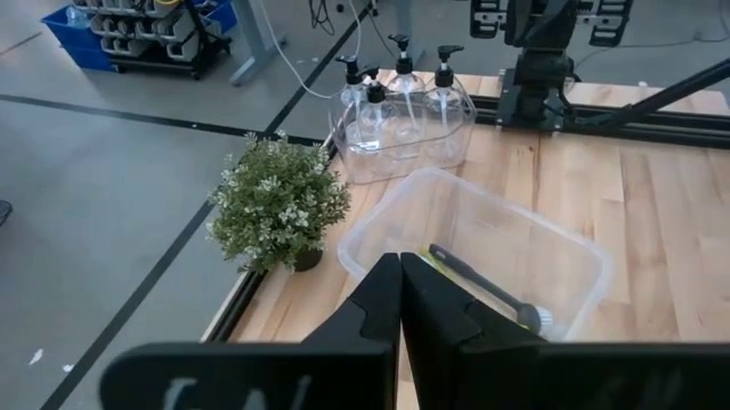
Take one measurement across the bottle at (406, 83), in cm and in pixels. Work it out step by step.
Physical size ≈ 18.0 cm
Endpoints: (406, 37), (406, 142)
Apparent size = 142 - 37 = 105 px
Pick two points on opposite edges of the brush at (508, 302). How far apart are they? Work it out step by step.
Physical size ≈ 18.1 cm
Endpoints: (436, 259), (550, 327)
Apparent size = sqrt((550 - 436)^2 + (327 - 259)^2) = 133 px
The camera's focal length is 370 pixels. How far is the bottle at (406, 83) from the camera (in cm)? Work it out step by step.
Depth = focal length * physical size / apparent size = 370 * 18.0 / 105 = 63.4 cm
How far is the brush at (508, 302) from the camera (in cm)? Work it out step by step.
Depth = focal length * physical size / apparent size = 370 * 18.1 / 133 = 50.4 cm
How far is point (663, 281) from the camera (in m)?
0.51
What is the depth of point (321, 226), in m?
0.48
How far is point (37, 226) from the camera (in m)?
2.03
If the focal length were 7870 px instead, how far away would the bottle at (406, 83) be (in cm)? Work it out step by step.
Depth = focal length * physical size / apparent size = 7870 * 18.0 / 105 = 1349.1 cm
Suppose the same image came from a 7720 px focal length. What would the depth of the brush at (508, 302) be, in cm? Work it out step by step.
Depth = focal length * physical size / apparent size = 7720 * 18.1 / 133 = 1050.6 cm
